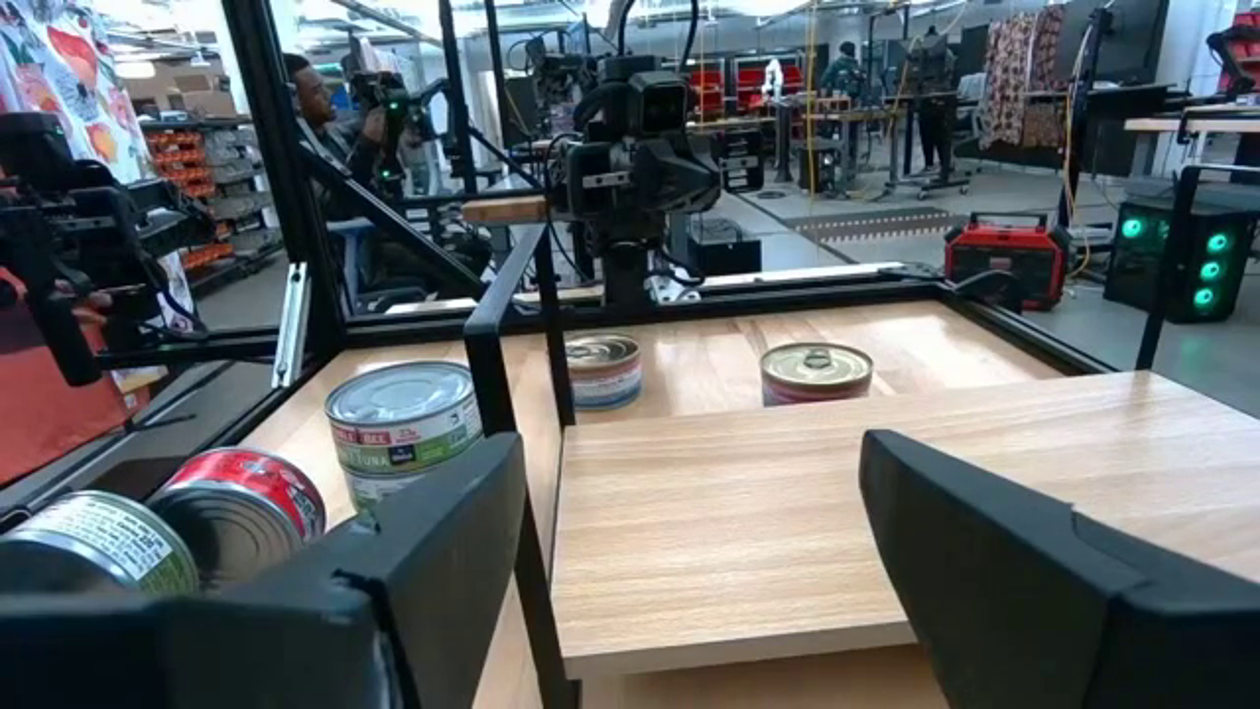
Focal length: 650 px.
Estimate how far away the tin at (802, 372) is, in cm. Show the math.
True span ≈ 8.3 cm
Endpoints: (763, 376), (873, 367)
Span in the image = √((873 − 763)² + (376 − 367)²) = 110 px
Depth = focal length × true span / span in the image = 650 × 8.3 / 110 = 49.0 cm
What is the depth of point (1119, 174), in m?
3.431
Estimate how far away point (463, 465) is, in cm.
9.0
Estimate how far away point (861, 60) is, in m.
3.996
